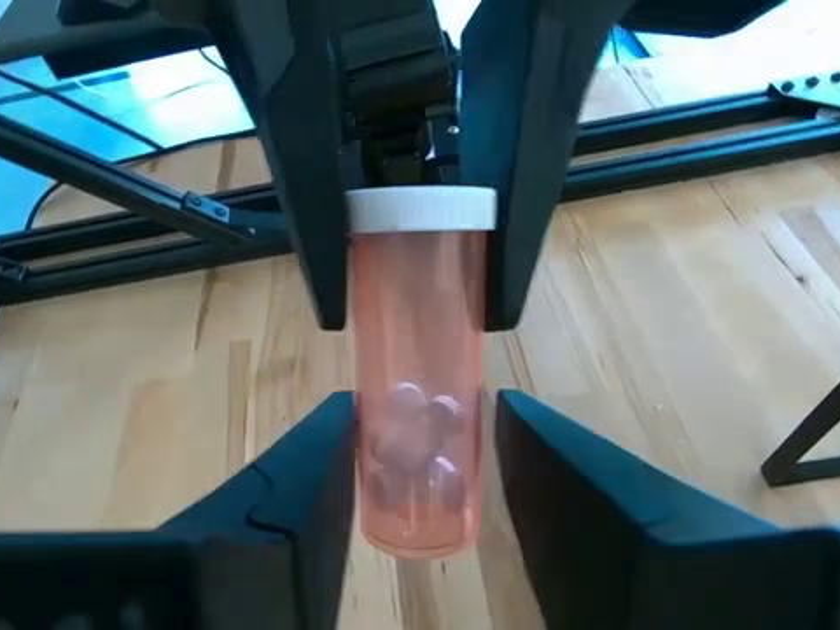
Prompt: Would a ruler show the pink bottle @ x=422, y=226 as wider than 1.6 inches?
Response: No.

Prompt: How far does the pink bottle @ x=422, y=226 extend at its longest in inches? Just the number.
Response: 2.5

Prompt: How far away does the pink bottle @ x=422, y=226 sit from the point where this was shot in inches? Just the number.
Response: 3.7

